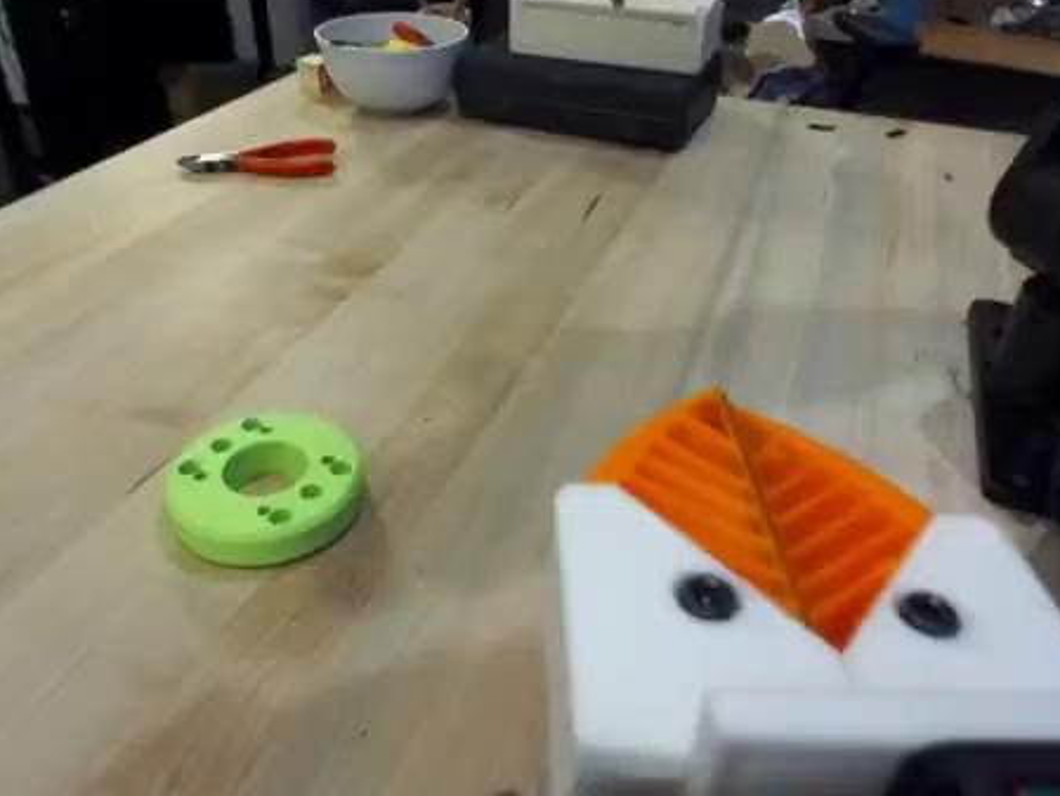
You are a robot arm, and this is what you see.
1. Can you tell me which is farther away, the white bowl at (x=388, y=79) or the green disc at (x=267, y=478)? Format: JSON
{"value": "white bowl"}
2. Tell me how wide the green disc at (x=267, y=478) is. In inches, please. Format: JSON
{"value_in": 3.4}
